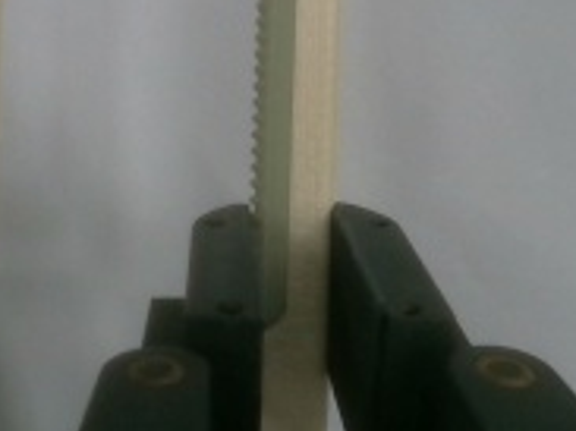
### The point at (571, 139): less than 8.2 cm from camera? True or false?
False

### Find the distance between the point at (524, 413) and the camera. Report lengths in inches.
2.6 in

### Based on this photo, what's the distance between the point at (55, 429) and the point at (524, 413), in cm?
10.4 cm

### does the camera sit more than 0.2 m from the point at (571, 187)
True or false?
False

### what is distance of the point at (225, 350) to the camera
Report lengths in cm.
7.2 cm

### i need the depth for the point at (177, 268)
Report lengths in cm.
13.9 cm

